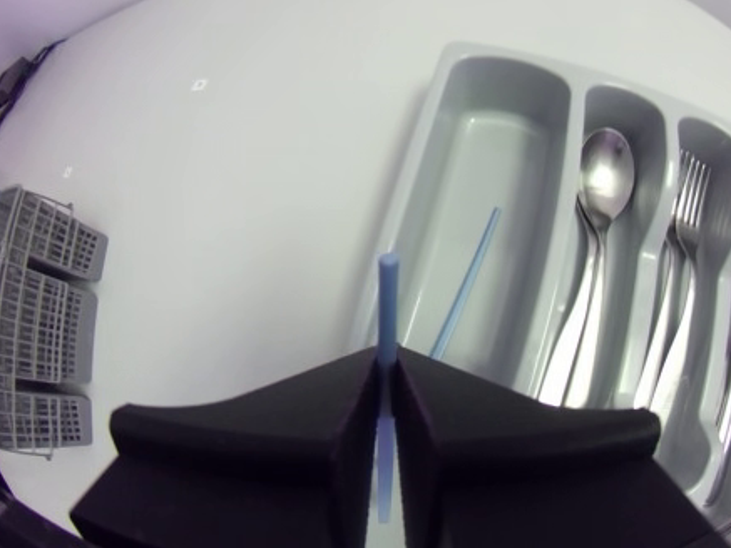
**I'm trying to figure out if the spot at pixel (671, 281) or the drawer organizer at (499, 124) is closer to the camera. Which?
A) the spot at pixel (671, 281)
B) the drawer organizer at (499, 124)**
A) the spot at pixel (671, 281)

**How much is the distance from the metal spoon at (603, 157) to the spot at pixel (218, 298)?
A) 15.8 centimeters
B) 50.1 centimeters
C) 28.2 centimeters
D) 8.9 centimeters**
C) 28.2 centimeters

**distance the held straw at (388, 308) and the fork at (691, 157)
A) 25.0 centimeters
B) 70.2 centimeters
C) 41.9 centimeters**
A) 25.0 centimeters

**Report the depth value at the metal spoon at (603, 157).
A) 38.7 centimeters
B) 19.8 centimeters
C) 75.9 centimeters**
B) 19.8 centimeters

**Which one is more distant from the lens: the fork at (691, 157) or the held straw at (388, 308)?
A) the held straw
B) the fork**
B) the fork

